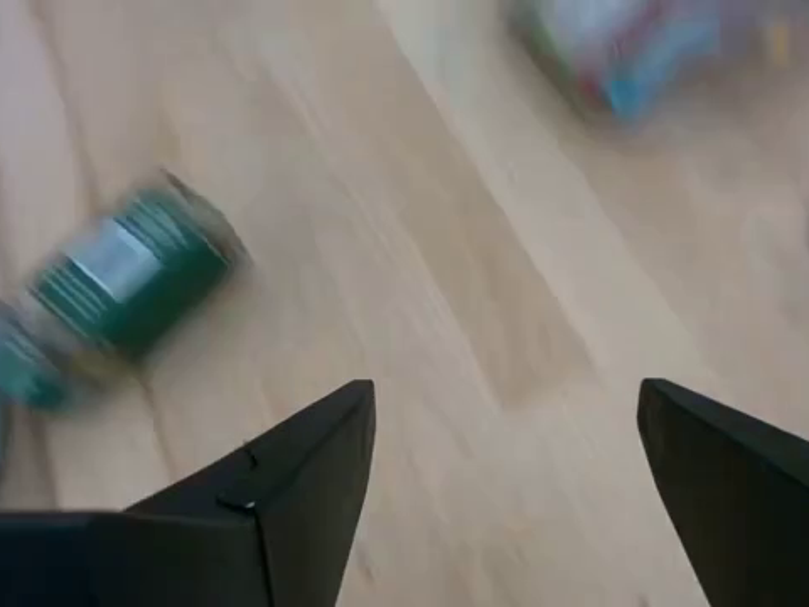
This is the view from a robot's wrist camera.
**Fingertips: closer than 400 millimetres to the green jar at [137, 270]?
(A) No
(B) Yes**
B

